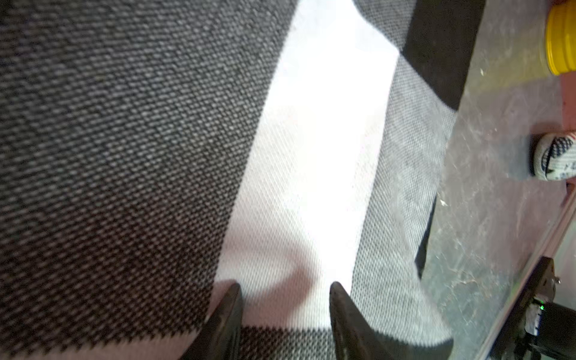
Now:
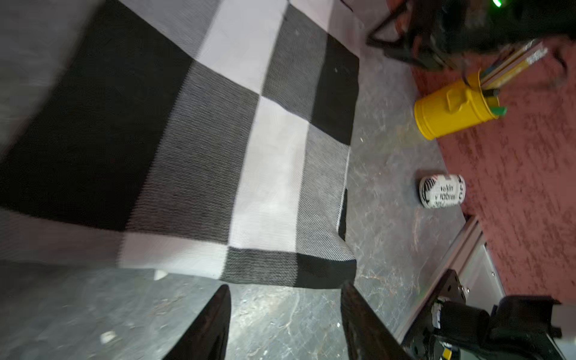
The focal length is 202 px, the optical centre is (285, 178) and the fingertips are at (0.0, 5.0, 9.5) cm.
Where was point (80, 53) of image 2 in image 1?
out of view
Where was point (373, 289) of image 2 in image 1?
[469, 296]
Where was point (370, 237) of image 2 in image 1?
[475, 227]
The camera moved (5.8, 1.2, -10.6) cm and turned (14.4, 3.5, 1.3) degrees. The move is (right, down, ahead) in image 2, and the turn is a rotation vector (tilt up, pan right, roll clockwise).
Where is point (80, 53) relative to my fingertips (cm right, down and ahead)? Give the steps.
In image 1: out of view, so can't triangulate
Estimated depth: about 17.3 cm
Right of the camera: about -17.7 cm
Down from the camera: about -10.1 cm
From the fingertips = (right, down, depth) - fingertips = (-17.7, -10.1, 17.3) - (0.0, 5.0, 9.5) = (-17.7, -15.1, 7.8) cm
Between the fingers? no
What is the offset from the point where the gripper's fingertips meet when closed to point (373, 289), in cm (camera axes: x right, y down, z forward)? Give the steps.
In image 1: (469, 296)
Lens distortion: small
Without the rotation = (469, 296) rotated by (-14.4, -3.5, -1.3) degrees = (485, 362)
Shift in x = 485 - 373 = 112 px
Pixels from centre = 485 - 285 = 200 px
Depth = (focal length * move right - pixels from centre * move ahead) / shift = (202 * 5.8 - 200 * (-10.6)) / 112 = (1171.6 - (-2120)) / 112 = 3291.6 / 112 = 29.4 cm
Right of the camera: about 12.7 cm
Down from the camera: about 15.2 cm
From the fingertips = (right, down, depth) - fingertips = (12.7, 15.2, 29.4) - (0.0, 5.0, 9.5) = (12.7, 10.2, 19.9) cm
Between the fingers? no
